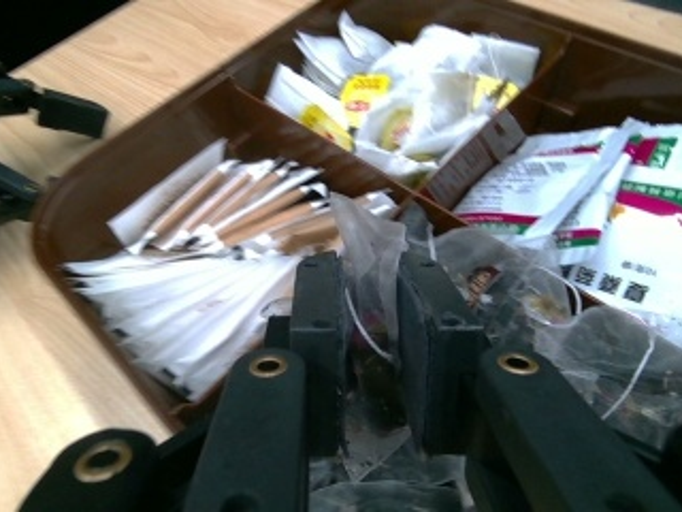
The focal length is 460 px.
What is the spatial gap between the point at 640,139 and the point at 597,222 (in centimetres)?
6.3

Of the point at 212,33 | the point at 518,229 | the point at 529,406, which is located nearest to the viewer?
the point at 529,406

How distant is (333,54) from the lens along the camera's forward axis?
0.855 feet

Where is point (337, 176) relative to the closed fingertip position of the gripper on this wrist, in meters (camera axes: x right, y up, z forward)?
(-0.007, 0.044, 0.104)

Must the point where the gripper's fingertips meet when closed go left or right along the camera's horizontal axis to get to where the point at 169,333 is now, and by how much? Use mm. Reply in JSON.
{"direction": "left", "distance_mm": 69}

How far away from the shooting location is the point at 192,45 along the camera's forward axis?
0.362 meters

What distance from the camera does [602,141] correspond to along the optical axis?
0.204 meters

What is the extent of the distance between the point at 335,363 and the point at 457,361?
0.020 m

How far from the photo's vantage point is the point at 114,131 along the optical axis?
1.039ft

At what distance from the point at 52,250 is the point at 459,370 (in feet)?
0.606

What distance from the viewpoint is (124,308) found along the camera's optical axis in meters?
0.177

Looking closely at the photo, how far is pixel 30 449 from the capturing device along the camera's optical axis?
20.1cm

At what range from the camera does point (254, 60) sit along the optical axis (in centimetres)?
24.7

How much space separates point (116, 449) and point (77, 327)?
20.6cm

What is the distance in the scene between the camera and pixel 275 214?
20.9 centimetres

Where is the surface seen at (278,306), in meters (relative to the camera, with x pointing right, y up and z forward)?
(-0.023, -0.019, 0.171)

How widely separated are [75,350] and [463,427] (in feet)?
0.696

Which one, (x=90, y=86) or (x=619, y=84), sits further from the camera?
(x=90, y=86)

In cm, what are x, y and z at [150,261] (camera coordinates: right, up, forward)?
(-8.6, -0.2, 20.6)

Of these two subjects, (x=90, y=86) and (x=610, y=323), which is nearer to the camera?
(x=610, y=323)

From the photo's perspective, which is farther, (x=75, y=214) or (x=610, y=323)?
(x=75, y=214)

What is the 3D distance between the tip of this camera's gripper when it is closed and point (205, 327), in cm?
8.1

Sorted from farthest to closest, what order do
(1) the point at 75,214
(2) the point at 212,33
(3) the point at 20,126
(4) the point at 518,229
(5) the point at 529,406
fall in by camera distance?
(2) the point at 212,33 > (3) the point at 20,126 > (1) the point at 75,214 > (4) the point at 518,229 > (5) the point at 529,406

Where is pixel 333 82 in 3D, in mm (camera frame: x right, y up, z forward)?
(-4, 95, 252)

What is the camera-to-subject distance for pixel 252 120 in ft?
0.822

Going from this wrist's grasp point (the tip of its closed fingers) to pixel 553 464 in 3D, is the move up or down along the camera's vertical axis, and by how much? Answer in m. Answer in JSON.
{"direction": "down", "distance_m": 0.017}

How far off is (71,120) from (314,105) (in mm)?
175
